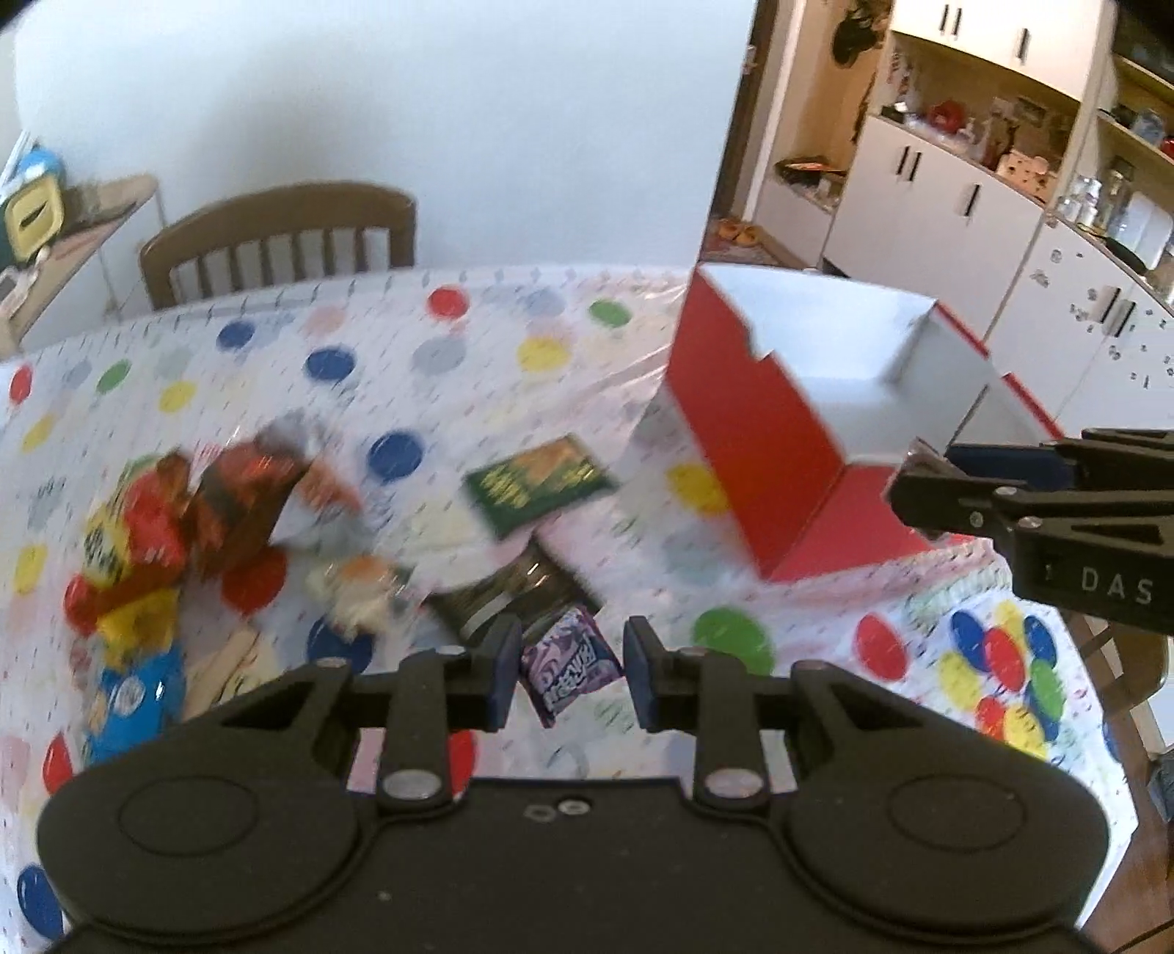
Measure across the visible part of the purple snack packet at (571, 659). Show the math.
Actual size ~ 2.5 cm
Opposite edges: (528, 690), (604, 637)
Size in the image = sqrt((604 - 528)**2 + (690 - 637)**2) = 93 px
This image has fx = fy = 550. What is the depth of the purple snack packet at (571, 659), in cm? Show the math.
Distance = focal length * actual size / size in the image = 550 * 2.5 / 93 = 14.8 cm
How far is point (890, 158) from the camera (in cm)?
167.6
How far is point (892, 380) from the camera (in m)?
0.49
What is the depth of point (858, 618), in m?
0.30
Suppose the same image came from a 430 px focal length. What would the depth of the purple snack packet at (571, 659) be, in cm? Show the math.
Distance = focal length * actual size / size in the image = 430 * 2.5 / 93 = 11.6 cm
